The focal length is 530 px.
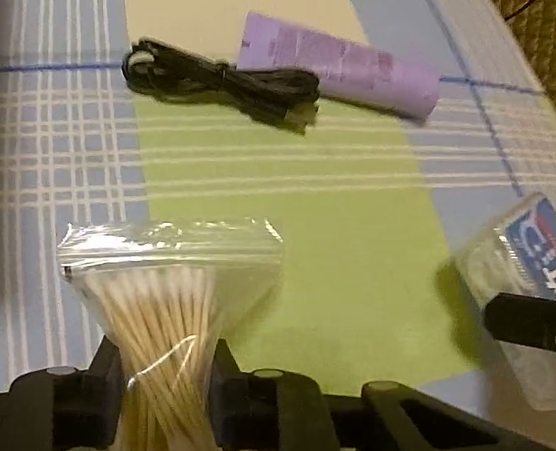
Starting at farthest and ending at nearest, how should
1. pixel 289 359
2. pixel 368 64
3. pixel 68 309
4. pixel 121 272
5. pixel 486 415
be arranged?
pixel 368 64
pixel 486 415
pixel 289 359
pixel 68 309
pixel 121 272

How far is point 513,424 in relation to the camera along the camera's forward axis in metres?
0.231

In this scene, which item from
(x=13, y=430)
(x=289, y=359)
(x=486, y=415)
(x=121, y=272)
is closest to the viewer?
(x=13, y=430)

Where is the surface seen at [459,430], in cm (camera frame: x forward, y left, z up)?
(8.4, -3.3, -3.5)

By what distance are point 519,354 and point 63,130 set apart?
0.216 metres

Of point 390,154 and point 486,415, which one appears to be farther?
point 390,154

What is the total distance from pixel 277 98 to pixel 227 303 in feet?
0.395

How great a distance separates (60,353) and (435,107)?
0.248 meters

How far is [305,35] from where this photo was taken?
27.2 centimetres

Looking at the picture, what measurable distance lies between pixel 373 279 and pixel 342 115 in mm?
90

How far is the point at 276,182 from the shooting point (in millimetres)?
242

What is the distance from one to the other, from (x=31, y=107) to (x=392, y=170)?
0.180m

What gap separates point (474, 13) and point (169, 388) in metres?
0.370

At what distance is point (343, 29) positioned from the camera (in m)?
0.308

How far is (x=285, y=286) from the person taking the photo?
22.1 centimetres

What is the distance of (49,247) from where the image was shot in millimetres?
192

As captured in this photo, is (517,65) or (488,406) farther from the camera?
(517,65)

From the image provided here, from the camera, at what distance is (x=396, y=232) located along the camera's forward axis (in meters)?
0.255

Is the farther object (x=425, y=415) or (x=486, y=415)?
(x=486, y=415)

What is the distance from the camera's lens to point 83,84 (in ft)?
0.753

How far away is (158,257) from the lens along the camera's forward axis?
15.6 cm

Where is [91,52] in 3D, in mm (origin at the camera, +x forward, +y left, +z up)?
(238, 89, 86)

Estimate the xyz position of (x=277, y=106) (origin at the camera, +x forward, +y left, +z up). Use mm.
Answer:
(249, -1, 56)
